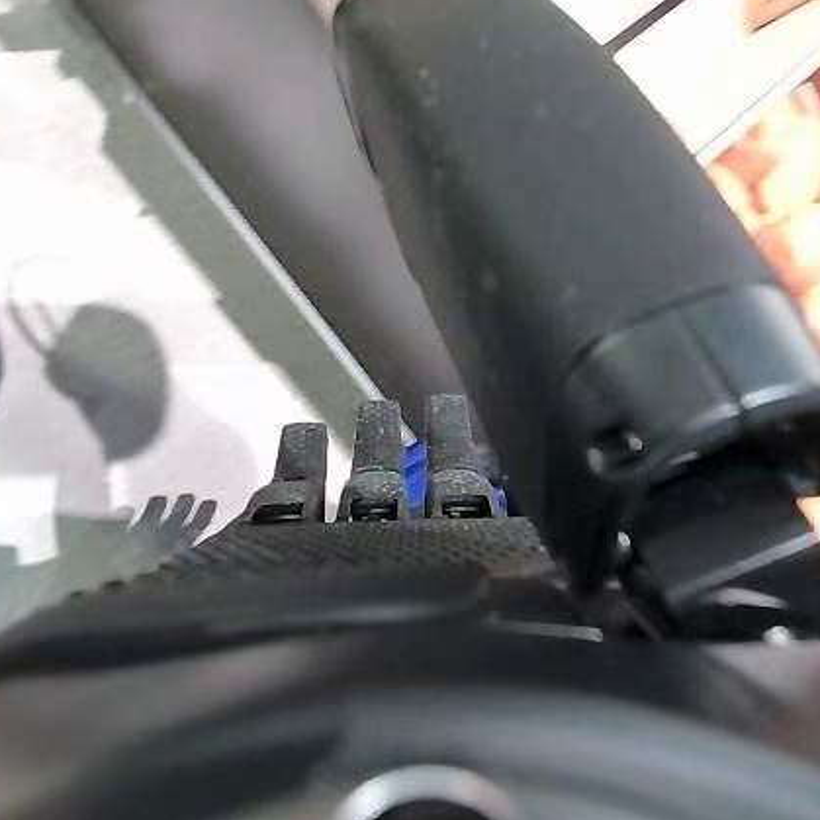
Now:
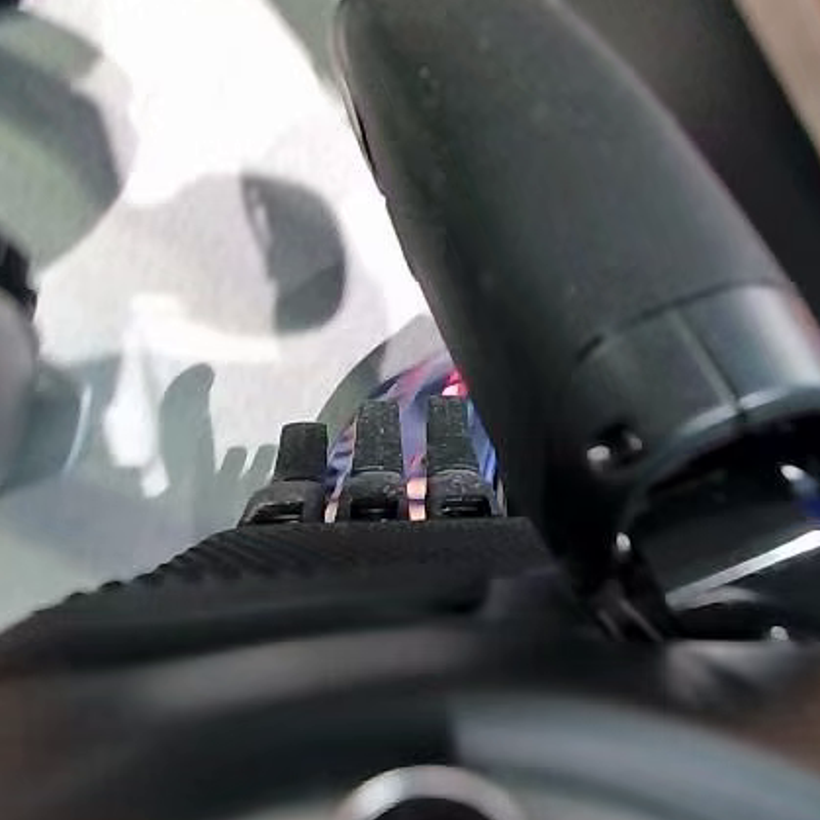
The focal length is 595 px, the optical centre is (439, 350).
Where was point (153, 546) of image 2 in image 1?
out of view
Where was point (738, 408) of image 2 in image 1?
on the gripper
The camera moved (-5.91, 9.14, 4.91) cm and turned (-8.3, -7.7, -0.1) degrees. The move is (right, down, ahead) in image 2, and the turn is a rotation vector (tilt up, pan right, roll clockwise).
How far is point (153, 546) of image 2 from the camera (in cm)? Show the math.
Same point in image 1: out of view, so can't triangulate
Estimated depth ≈ 47.4 cm
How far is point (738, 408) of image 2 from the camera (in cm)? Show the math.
Same point in image 1: it moves with the camera, so can't triangulate
Estimated depth ≈ 5.2 cm
